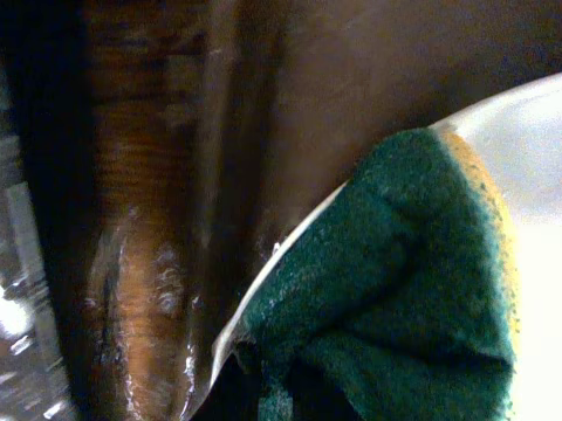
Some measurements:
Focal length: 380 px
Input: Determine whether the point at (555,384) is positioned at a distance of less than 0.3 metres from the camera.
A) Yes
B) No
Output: A
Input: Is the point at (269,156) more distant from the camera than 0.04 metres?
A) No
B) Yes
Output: B
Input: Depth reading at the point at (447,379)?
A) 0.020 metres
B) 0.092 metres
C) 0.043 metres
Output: B
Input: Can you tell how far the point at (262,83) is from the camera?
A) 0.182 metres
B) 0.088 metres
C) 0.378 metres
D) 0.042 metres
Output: B
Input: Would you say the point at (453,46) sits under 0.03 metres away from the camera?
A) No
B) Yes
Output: A
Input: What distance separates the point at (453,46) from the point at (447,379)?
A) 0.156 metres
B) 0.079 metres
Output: B
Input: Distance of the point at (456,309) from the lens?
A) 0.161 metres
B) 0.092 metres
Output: B
